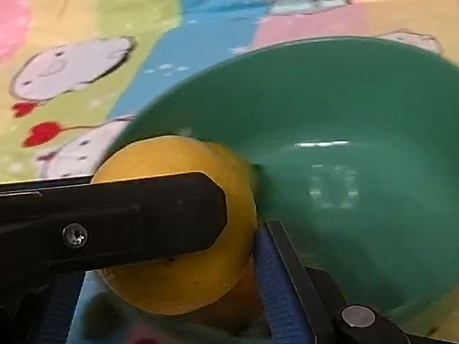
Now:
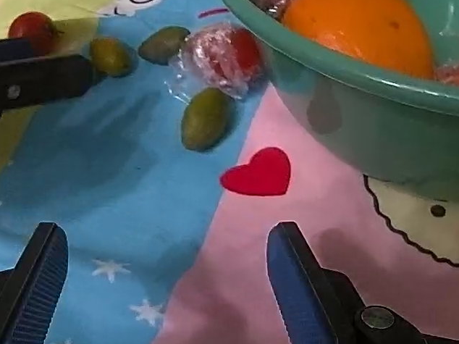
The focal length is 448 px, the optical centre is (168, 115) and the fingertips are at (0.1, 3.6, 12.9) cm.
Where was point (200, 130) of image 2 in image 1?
[94, 326]
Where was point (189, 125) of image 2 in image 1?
[84, 323]
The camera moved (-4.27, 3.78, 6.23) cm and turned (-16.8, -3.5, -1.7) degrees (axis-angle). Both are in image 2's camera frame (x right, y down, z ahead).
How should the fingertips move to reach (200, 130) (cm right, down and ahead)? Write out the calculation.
Match in image 1: (94, 326)
Lens distortion: too large to triangulate
Depth ≈ 18.7 cm
Right of the camera = (x - centre x) * depth / focal length = (200 - 168) * 18.7 / 448 = 1.3 cm
Down from the camera = (y - centre y) * depth / focal length = (130 - 115) * 18.7 / 448 = 0.6 cm
From the fingertips = (right, down, depth) - fingertips = (1.3, 0.6, 18.7) - (0.1, 3.6, 12.9) = (1.2, -3.0, 5.8) cm
Between the fingers? no
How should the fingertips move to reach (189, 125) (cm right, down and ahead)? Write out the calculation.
Match in image 1: (84, 323)
Lens distortion: too large to triangulate
Depth ≈ 18.8 cm
Right of the camera = (x - centre x) * depth / focal length = (189 - 168) * 18.8 / 448 = 0.9 cm
Down from the camera = (y - centre y) * depth / focal length = (125 - 115) * 18.8 / 448 = 0.4 cm
From the fingertips = (right, down, depth) - fingertips = (0.9, 0.4, 18.8) - (0.1, 3.6, 12.9) = (0.8, -3.2, 5.9) cm
Between the fingers? no
